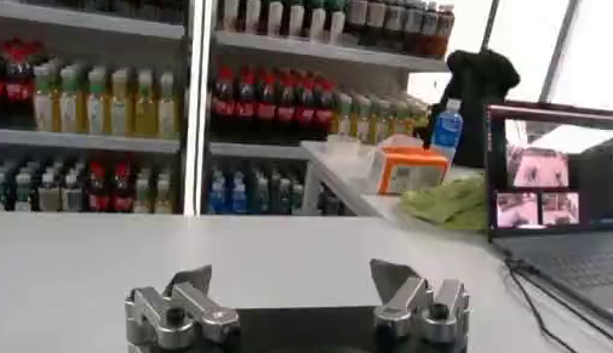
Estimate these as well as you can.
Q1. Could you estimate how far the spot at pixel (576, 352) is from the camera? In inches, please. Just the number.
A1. 17.4

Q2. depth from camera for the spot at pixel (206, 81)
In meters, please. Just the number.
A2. 1.162

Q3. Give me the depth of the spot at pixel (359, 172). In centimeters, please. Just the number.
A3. 101.2

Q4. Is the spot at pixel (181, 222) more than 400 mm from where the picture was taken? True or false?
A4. True

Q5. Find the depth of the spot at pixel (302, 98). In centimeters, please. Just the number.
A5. 140.4

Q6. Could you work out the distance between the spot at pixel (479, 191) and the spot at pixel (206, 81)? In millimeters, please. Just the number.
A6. 792

